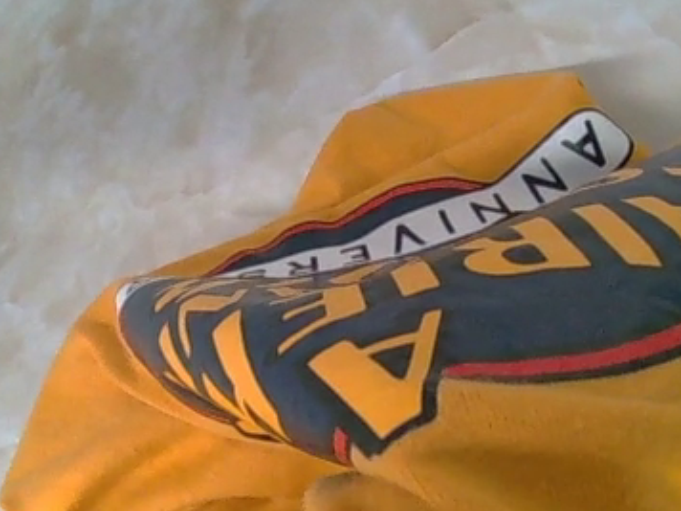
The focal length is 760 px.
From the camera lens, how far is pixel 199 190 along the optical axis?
32.1 cm

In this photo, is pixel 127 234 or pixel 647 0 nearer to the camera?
pixel 647 0

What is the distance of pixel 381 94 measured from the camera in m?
0.28

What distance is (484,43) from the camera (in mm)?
254

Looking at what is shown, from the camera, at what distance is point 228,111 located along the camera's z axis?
0.33 meters

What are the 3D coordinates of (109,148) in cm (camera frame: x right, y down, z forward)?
(-11.1, -5.1, 37.4)

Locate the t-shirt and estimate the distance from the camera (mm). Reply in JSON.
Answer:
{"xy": [626, 490], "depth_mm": 65}

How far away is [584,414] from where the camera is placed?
6.9cm

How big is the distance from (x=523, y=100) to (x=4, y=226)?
0.31 metres

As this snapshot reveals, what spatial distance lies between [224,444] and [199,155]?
0.16 meters

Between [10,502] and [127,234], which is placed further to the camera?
[127,234]

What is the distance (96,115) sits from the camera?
39.1cm

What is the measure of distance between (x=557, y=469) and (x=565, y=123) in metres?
0.15

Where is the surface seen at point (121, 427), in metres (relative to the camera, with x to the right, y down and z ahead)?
(-0.061, 0.048, 0.210)

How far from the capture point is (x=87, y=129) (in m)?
0.39

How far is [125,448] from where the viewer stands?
0.20m

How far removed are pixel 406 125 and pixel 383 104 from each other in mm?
15

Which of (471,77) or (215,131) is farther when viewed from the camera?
(215,131)
